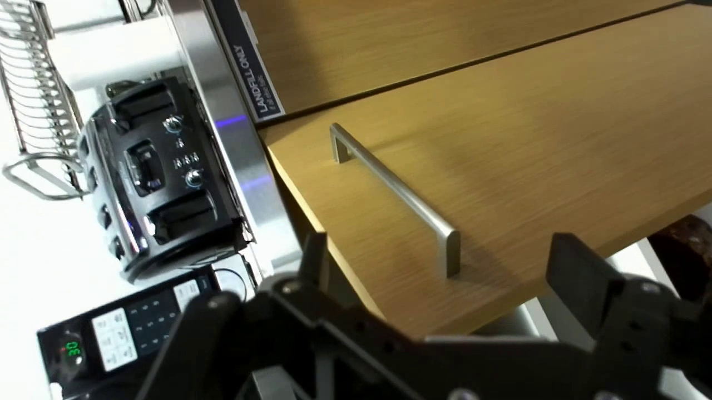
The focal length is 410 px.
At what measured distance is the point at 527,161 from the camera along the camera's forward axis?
0.340 meters

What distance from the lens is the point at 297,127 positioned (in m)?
0.440

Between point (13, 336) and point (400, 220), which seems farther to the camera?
point (13, 336)

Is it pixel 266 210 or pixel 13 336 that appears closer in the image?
pixel 266 210

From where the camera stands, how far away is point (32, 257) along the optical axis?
32.92 inches

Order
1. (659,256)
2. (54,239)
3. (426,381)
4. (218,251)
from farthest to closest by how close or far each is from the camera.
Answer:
(54,239)
(659,256)
(218,251)
(426,381)

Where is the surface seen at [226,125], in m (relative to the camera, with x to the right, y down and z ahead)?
(-0.133, -0.075, 0.405)

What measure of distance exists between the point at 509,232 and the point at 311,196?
0.157 meters

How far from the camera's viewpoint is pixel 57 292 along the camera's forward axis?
83.2 centimetres

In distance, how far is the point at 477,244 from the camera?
0.888ft

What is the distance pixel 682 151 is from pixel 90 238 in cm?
101.3

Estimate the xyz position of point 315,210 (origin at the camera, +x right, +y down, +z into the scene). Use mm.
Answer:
(-36, 7, 325)

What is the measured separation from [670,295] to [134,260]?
2.137 feet

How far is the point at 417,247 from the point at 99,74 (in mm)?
813

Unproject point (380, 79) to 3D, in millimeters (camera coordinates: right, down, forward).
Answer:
(24, -147, 493)

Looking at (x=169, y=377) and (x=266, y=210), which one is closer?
(x=169, y=377)

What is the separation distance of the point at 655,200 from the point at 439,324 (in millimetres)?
184

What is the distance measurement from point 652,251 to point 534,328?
0.730 ft

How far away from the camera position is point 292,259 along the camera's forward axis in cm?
38.3

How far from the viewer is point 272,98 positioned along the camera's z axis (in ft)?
1.493

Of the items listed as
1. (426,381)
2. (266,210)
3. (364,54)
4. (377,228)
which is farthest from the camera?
(364,54)

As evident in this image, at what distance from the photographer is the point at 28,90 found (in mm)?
939

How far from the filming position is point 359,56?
1.627 ft
